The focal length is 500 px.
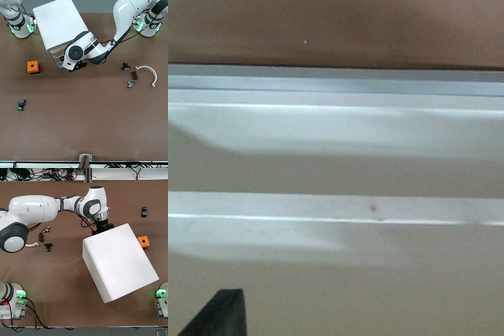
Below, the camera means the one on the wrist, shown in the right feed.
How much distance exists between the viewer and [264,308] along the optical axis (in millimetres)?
227

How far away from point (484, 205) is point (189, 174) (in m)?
0.165

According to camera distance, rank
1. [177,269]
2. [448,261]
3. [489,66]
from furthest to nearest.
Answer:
[489,66] > [177,269] > [448,261]

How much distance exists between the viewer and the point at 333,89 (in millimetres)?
243

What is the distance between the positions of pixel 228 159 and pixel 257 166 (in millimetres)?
15

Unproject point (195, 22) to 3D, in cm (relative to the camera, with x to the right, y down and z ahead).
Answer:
(-6.7, -7.1, 25.4)

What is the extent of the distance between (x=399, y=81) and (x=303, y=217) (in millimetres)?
85

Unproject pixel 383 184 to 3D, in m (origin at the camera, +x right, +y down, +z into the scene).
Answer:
(0.026, 0.009, 0.271)

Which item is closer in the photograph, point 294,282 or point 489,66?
point 294,282

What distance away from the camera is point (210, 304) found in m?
0.151

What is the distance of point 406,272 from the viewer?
20.2 cm

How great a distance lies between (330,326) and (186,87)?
13.2 cm

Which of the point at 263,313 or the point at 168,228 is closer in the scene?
the point at 168,228

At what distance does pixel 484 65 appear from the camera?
241mm

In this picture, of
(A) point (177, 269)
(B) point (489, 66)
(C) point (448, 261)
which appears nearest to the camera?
(C) point (448, 261)

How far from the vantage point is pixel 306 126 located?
0.822ft

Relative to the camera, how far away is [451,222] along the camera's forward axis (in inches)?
7.19

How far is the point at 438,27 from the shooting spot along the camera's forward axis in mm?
231

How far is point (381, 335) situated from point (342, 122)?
0.100 meters

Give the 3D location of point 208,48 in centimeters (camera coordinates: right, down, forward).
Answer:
(-6.3, -6.1, 26.4)

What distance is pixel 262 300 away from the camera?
224 millimetres

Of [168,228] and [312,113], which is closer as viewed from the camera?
[168,228]

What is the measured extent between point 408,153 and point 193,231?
0.349ft
